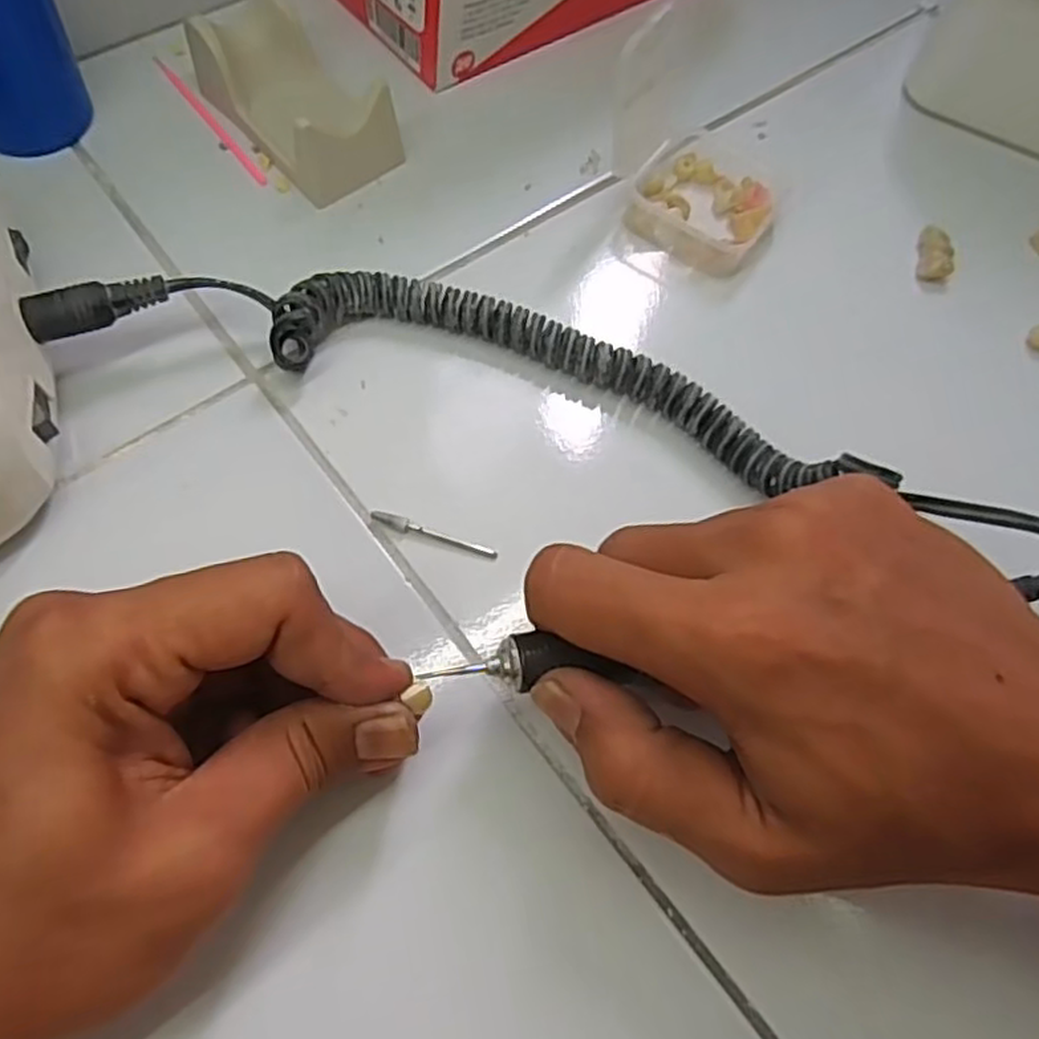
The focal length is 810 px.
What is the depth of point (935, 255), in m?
0.34
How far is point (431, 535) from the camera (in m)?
0.27
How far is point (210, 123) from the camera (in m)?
0.36
